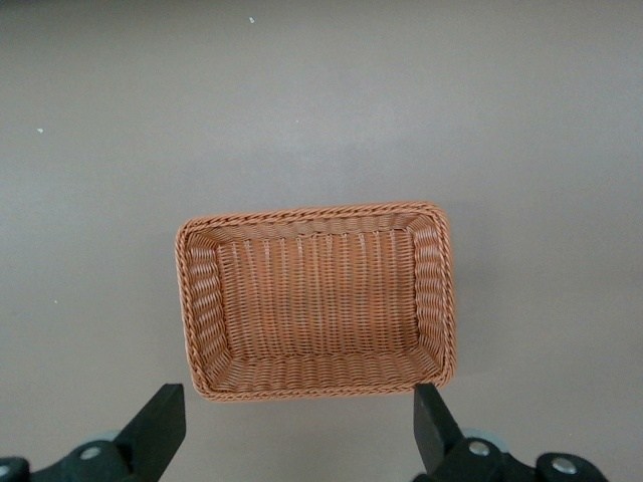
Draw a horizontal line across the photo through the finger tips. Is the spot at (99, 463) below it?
Yes.
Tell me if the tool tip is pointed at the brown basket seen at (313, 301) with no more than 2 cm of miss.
No.
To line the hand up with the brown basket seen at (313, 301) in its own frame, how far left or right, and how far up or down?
0.5 cm left, then 5.0 cm down.
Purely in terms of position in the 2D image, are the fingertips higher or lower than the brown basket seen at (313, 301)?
Lower.
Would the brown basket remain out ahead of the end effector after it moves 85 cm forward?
No.
